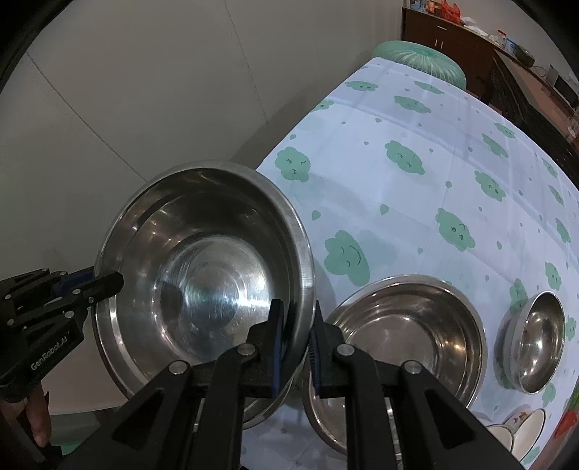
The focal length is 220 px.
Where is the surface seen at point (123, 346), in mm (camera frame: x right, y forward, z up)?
(-140, 133, -82)

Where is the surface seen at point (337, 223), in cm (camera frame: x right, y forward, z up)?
(5.4, 25.8, 3.0)

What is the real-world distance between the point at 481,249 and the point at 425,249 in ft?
0.298

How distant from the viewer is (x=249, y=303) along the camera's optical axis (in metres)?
0.159

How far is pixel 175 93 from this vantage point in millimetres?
328

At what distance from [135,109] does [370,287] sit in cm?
47.4

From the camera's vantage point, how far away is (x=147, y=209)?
0.148 metres

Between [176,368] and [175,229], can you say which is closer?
[176,368]

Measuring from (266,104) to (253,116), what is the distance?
0.220 feet

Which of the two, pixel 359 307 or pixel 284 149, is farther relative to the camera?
pixel 284 149

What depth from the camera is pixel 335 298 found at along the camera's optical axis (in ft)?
0.758

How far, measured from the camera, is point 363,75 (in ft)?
1.168

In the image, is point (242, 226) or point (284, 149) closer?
point (242, 226)

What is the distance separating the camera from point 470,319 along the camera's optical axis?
147 mm

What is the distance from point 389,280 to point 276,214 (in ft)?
0.372

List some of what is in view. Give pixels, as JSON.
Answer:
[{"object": "small bowl", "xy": [539, 336]}]

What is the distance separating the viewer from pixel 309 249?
0.106m

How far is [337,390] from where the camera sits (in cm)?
6.3
